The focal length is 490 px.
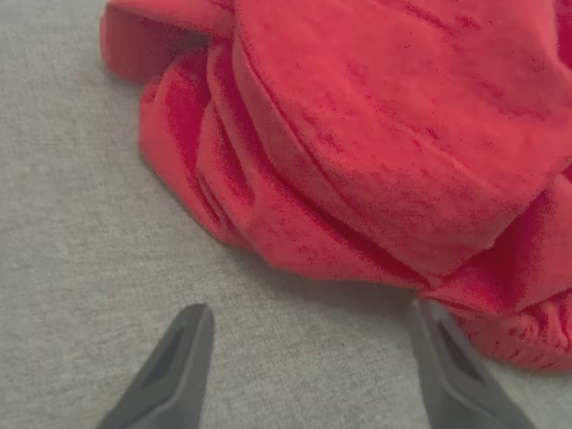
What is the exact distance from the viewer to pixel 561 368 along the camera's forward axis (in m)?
0.158

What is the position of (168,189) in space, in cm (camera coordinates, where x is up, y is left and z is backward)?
(0.8, 3.8, -16.6)

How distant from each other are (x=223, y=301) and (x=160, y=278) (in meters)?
0.019

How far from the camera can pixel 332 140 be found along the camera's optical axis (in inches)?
4.63

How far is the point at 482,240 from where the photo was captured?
0.380 feet

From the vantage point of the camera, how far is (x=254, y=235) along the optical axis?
0.453 ft

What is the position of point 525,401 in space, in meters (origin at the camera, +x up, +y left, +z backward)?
(-0.062, -0.080, -0.151)

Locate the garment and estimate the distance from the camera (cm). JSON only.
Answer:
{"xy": [402, 119], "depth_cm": 11.8}

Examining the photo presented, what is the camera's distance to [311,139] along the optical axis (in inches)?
4.67

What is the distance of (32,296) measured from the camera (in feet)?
0.419

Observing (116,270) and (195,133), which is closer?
(116,270)

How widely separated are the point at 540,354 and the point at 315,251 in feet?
0.279

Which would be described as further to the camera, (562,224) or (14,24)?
(14,24)

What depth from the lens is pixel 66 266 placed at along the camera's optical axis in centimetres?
13.6

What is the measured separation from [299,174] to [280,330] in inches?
1.85

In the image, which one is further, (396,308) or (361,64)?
(396,308)

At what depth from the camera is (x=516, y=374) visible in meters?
0.157
